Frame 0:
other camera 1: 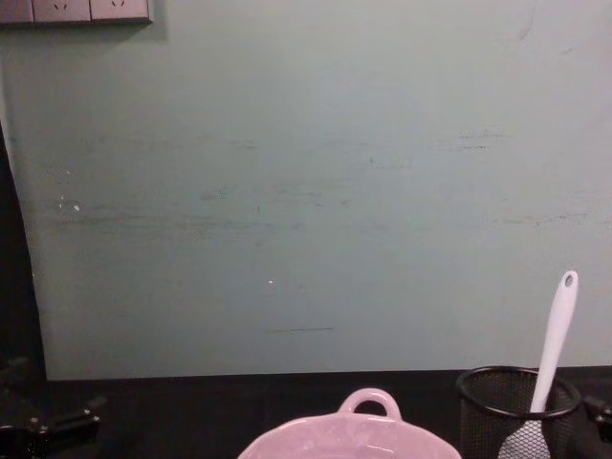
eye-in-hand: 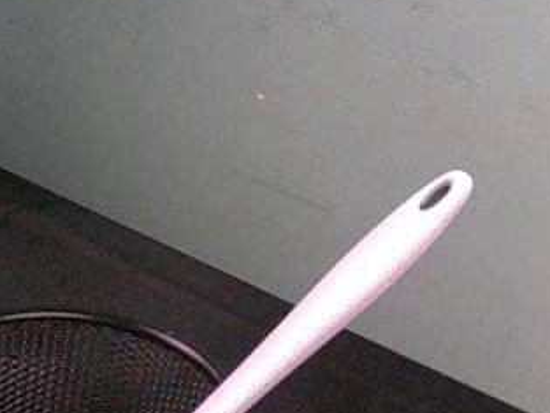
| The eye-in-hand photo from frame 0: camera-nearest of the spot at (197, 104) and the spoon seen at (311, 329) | the spoon seen at (311, 329) |
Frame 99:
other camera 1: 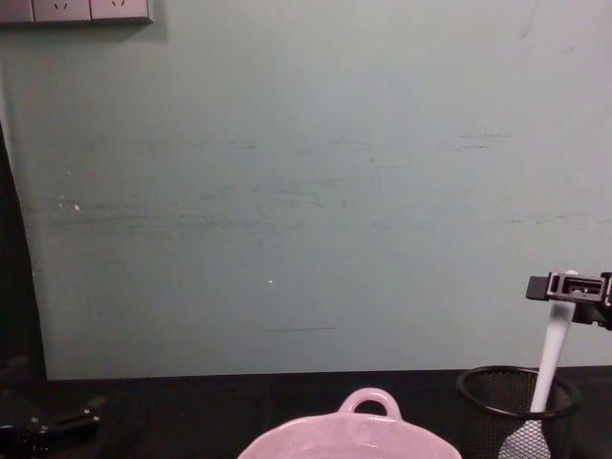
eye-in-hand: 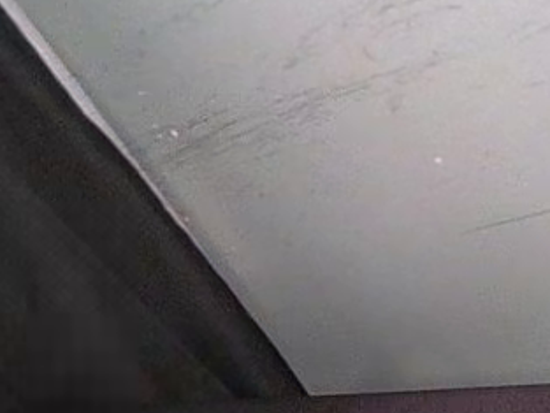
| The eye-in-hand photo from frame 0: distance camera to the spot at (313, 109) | 74.8 cm |
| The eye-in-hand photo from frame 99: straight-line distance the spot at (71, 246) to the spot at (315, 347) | 40.0 cm |
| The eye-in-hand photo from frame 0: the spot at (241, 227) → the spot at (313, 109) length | 17.5 cm |
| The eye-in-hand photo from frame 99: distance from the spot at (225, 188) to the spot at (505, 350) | 42.8 cm |
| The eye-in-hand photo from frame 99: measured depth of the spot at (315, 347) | 108.3 cm |
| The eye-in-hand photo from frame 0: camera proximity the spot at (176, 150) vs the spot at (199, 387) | the spot at (199, 387) |
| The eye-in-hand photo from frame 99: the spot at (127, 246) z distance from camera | 95.2 cm |
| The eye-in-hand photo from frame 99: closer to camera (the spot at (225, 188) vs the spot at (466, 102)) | the spot at (466, 102) |
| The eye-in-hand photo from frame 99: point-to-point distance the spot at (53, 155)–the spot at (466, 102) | 51.0 cm |
